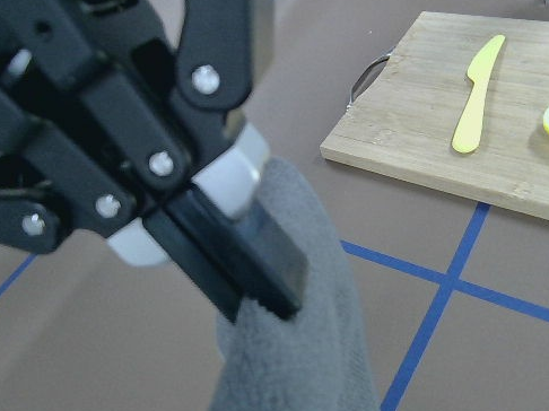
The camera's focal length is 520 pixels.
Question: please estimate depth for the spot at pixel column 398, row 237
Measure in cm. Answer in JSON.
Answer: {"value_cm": 44.9}

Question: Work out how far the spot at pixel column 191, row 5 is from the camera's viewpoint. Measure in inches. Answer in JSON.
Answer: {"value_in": 3.5}

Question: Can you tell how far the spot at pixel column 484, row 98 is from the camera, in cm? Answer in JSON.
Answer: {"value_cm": 49.9}

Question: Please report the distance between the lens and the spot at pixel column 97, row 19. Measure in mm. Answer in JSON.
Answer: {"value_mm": 93}

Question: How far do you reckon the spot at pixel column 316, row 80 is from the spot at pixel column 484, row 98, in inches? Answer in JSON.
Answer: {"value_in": 7.7}

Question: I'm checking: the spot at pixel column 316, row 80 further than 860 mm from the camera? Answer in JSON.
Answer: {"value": false}

